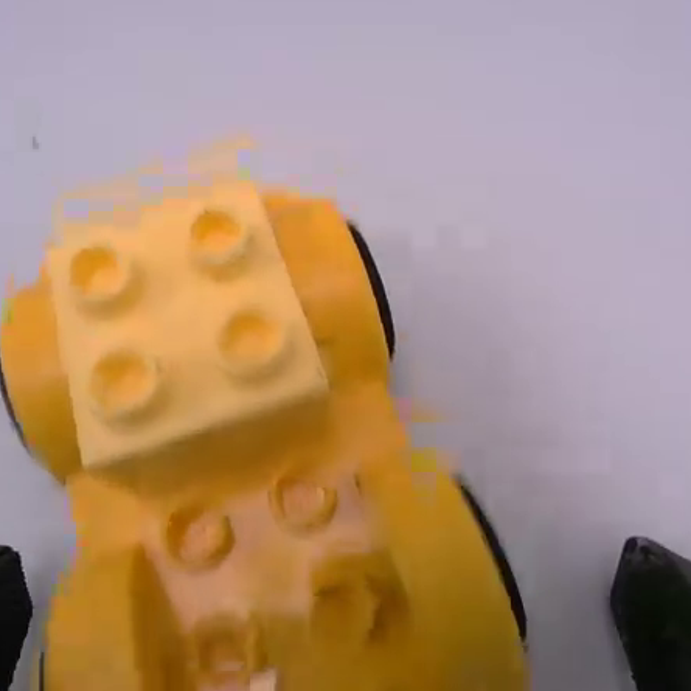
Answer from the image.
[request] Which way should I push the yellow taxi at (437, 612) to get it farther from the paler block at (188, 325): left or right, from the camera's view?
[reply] Right.
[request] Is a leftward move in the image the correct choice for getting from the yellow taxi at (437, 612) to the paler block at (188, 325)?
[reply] Yes.
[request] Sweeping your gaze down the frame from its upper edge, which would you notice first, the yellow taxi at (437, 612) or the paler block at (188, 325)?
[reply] The paler block.
